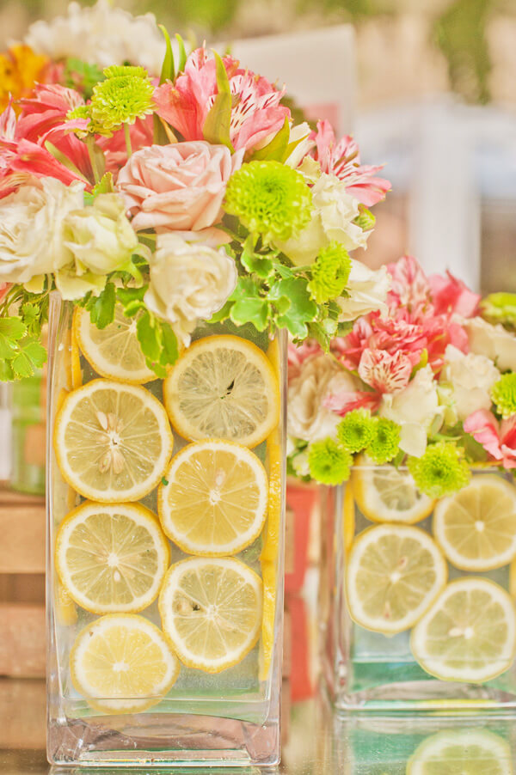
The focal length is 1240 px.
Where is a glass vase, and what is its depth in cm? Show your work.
Position in the image: (194, 588)
Edges: (115, 320), (167, 763)
Size in pixels = √((167 − 115)² + (763 − 320)²) = 446 px
Actual size ≈ 21.0 cm
Distance from the camera = focal length × actual size ÷ size in pixels = 1240 × 21.0 ÷ 446 = 58.4 cm
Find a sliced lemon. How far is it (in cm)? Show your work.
Position in the image: (273, 498)
Edges: (272, 560), (277, 431)
Size in pixels = √((277 − 272)² + (560 − 431)²) = 129 px
Actual size ≈ 6.1 cm
Distance from the camera = focal length × actual size ÷ size in pixels = 1240 × 6.1 ÷ 129 = 58.6 cm
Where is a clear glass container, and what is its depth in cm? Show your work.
Position in the image: (195, 694)
Edges: (68, 302), (178, 763)
Size in pixels = √((178 − 68)² + (763 − 302)²) = 474 px
Actual size ≈ 22.4 cm
Distance from the camera = focal length × actual size ÷ size in pixels = 1240 × 22.4 ÷ 474 = 58.6 cm
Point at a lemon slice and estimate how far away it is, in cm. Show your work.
Position in the image: (112, 441)
Edges: (93, 380), (131, 500)
Size in pixels = √((131 − 93)² + (500 − 380)²) = 126 px
Actual size ≈ 5.9 cm
Distance from the camera = focal length × actual size ÷ size in pixels = 1240 × 5.9 ÷ 126 = 58.1 cm
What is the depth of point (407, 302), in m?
0.676
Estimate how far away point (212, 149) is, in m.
0.549
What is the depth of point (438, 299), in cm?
69.9
